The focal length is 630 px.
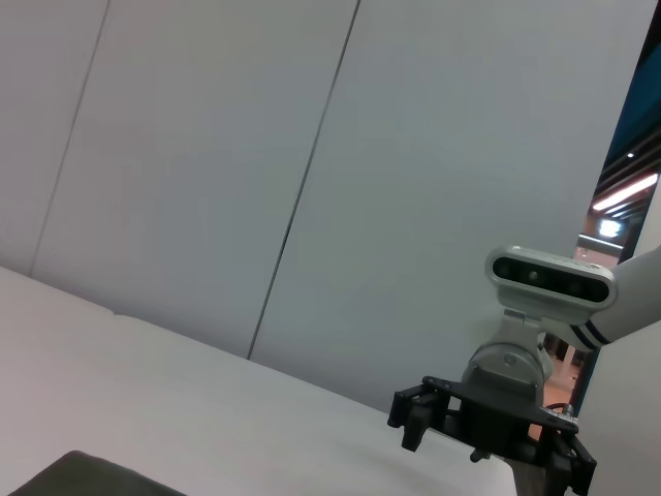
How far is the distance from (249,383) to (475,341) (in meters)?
0.318

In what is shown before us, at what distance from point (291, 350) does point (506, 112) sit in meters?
0.456

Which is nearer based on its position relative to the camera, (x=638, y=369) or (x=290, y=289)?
(x=290, y=289)

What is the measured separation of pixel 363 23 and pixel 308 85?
11.7cm

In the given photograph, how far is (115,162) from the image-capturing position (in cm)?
98.9

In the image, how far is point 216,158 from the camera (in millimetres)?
956

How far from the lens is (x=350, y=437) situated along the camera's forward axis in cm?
70.9

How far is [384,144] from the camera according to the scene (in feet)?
2.965

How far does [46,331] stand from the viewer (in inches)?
29.70

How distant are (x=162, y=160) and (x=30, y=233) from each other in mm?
252

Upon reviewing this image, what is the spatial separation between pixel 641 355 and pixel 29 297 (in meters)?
1.224

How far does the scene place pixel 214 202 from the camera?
95.6cm

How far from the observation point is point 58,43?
1005 millimetres

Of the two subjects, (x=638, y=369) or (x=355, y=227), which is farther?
(x=638, y=369)

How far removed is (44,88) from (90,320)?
0.403 meters

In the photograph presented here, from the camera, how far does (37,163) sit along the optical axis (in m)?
1.015

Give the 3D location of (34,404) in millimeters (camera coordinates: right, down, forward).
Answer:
(-245, 129, 539)

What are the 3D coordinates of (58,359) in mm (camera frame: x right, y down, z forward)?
(-281, 113, 672)

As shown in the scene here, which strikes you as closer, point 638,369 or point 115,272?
point 115,272

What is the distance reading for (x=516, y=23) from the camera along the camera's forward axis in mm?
870

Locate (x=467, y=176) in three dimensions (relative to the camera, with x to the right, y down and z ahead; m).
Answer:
(0.200, -0.107, 0.881)
